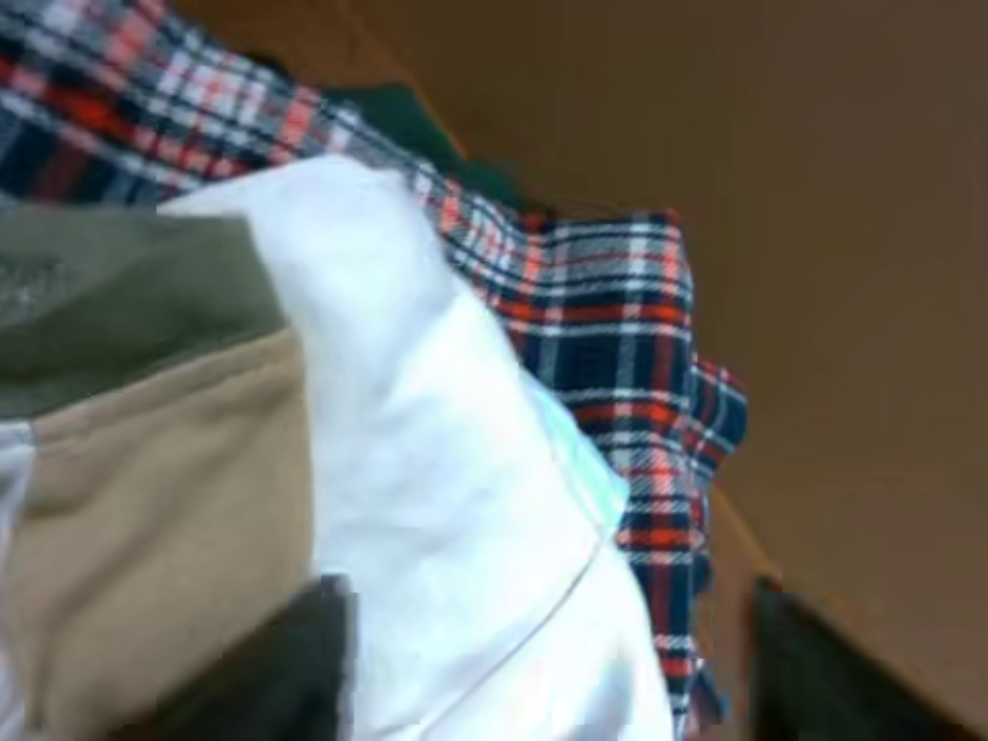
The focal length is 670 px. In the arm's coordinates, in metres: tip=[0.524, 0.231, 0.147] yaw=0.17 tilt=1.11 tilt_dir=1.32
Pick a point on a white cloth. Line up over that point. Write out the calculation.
White cloth: pixel (499, 600)
Spot straight below the gripper: (469, 626)
Gap right in the picture ≈ 0.004 m
Gap up in the picture ≈ 0.004 m
Picture right, in the arm's axes = (cos(yaw), sin(yaw)) = (cos(0.17), sin(0.17)) = (0.986, 0.169)
Picture up, in the arm's axes = (-sin(yaw), cos(yaw)) = (-0.169, 0.986)
Move = gap right × picture right + gap up × picture up = 0.004 × (0.986, 0.169) + 0.004 × (-0.169, 0.986) = (0.003, 0.005) m
New position = tip + move = (0.524, 0.231) + (0.003, 0.005) = (0.527, 0.236) m
Distance to move = √(0.003² + 0.005²) = 0.006 m
Lined up before moving (within 0.02 m)? 0.006 < 0.02, so yes
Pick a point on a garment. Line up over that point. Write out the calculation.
Garment: pixel (101, 110)
Spot straight below the gripper: (469, 626)
Gap right in the picture ≈ -0.077 m
Gap up in the picture ≈ 0.107 m
Picture right, in the arm's axes = (cos(yaw), sin(yaw)) = (cos(0.17), sin(0.17)) = (0.986, 0.169)
Picture up, in the arm's axes = (-sin(yaw), cos(yaw)) = (-0.169, 0.986)
Move = gap right × picture right + gap up × picture up = -0.077 × (0.986, 0.169) + 0.107 × (-0.169, 0.986) = (-0.094, 0.092) m
New position = tip + move = (0.524, 0.231) + (-0.094, 0.092) = (0.430, 0.323) m
Distance to move = √((-0.094)² + 0.092²) = 0.132 m
Lined up before moving (within 0.02 m)? 0.132 ≥ 0.02, so no
